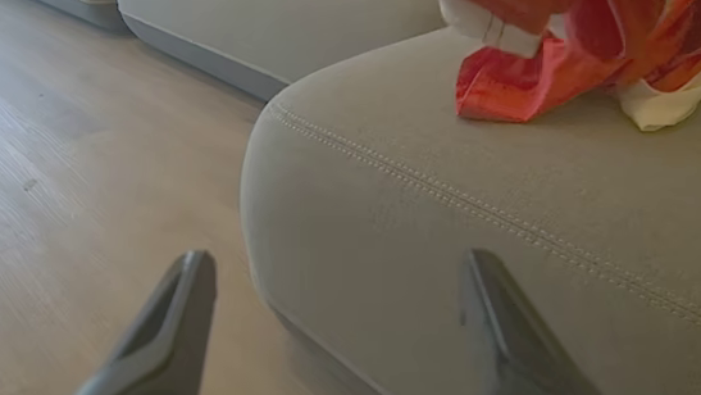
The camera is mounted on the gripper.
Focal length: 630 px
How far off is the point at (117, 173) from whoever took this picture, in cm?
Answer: Approximately 117.7 centimeters
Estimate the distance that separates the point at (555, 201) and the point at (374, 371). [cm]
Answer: Approximately 25.4 centimeters
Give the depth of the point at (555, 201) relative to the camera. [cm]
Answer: Approximately 43.3 centimeters
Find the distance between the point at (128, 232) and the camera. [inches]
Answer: Approximately 40.1 inches
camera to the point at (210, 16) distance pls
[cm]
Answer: Approximately 136.6 centimeters
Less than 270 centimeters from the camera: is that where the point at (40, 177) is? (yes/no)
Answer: Yes
